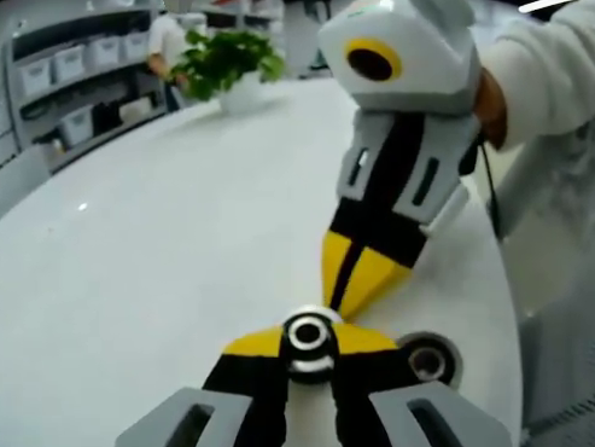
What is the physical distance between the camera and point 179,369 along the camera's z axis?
0.127 metres

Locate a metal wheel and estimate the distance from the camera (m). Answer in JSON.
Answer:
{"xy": [308, 334], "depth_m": 0.125}

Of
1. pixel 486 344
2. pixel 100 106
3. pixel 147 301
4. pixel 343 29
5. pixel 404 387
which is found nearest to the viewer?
pixel 404 387

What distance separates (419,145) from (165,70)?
1.753 meters

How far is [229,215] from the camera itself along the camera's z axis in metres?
0.261

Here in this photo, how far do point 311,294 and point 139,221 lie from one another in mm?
234

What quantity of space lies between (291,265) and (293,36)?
5426mm

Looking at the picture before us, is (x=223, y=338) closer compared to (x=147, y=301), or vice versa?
(x=223, y=338)

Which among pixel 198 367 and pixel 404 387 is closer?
pixel 404 387

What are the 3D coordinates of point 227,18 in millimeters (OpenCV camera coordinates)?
(-952, -2687, 2505)

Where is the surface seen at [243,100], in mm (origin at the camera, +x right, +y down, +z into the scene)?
(-170, -377, 718)

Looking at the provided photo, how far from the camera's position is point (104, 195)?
1.193ft

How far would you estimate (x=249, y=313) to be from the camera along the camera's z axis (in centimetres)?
16.2

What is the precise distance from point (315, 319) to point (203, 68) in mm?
748

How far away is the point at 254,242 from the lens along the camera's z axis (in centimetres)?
22.3

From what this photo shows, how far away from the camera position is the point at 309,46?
4135 millimetres

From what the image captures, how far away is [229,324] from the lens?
0.510 feet

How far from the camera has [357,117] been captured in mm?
156
